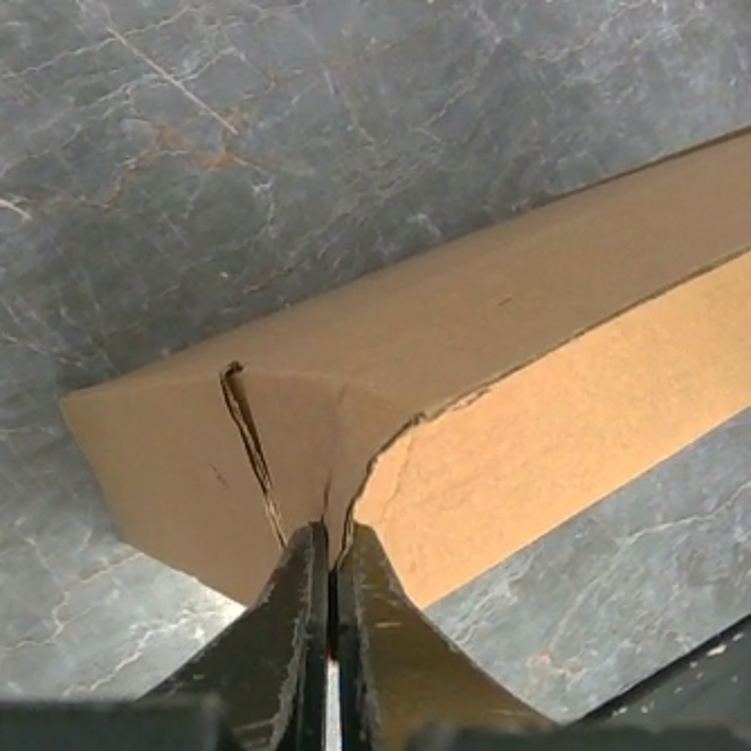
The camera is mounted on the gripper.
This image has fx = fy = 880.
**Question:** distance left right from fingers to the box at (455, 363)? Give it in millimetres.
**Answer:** right by 19mm

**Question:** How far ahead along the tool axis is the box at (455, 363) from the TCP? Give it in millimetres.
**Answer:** 16mm

